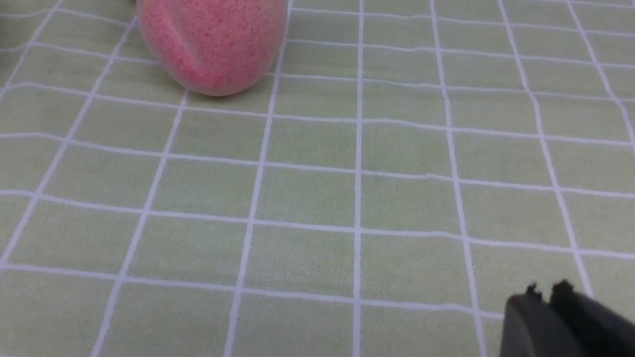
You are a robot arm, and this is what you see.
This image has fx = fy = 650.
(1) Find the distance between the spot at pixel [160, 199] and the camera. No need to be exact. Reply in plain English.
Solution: It's about 31 centimetres away.
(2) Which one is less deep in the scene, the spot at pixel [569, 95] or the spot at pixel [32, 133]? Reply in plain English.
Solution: The spot at pixel [32, 133] is nearer the lens.
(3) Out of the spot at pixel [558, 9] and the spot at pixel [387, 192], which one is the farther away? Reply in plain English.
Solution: The spot at pixel [558, 9], I'd say.
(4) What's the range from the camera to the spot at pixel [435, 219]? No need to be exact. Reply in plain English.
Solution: Depth: 31 centimetres.
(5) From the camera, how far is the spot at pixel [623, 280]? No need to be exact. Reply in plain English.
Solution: I'd say 29 centimetres.
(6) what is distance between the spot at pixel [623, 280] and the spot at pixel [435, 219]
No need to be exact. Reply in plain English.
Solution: 8 centimetres
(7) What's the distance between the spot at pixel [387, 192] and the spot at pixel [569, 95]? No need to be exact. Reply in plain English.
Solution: That's roughly 14 centimetres.
